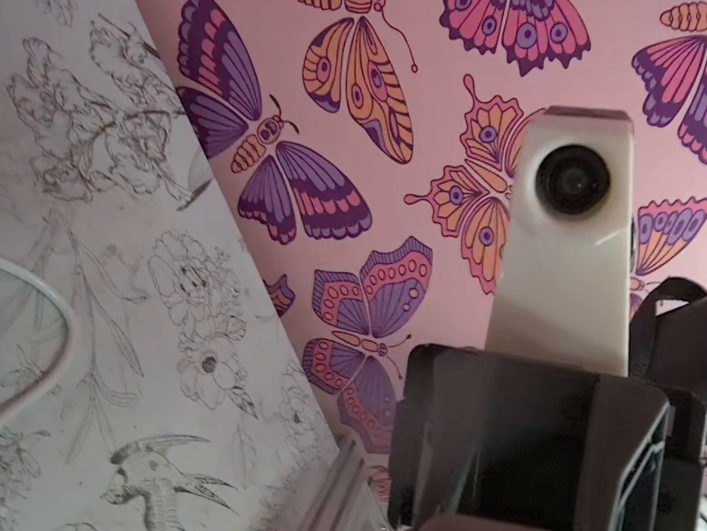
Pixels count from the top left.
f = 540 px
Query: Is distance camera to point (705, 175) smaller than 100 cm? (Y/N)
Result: Y.
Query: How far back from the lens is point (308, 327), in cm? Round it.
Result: 76 cm.
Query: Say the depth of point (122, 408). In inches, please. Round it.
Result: 18 in.
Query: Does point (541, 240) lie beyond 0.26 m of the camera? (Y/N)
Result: N.
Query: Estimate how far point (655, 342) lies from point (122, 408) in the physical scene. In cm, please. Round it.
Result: 39 cm.
